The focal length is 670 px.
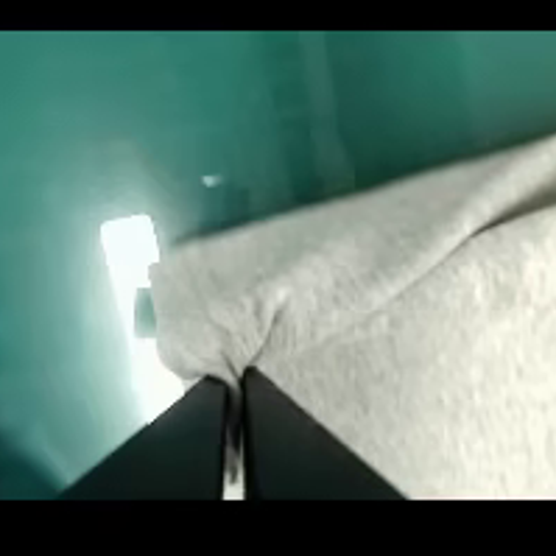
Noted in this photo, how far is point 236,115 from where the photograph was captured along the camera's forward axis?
0.939 ft

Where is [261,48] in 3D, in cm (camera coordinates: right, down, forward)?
(-0.7, -9.8, 28.5)

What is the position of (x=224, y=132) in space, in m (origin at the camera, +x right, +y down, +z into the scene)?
(-0.023, -0.062, 0.286)

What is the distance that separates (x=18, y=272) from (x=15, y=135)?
5.9 centimetres

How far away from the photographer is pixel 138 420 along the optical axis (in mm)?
293

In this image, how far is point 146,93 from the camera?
283 millimetres

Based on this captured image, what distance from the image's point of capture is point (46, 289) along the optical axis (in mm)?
286

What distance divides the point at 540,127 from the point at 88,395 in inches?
8.93

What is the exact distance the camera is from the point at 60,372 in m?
0.289

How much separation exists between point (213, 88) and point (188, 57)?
0.055ft

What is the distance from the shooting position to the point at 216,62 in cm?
28.5

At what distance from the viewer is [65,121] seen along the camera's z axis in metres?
0.282

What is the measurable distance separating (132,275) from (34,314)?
0.046 metres

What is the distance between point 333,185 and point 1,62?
15.3cm

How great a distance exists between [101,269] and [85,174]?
0.136 ft

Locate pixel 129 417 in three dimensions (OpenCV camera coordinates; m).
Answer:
(-0.065, 0.061, 0.292)

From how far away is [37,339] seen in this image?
288 mm

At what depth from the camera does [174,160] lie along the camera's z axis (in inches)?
11.25
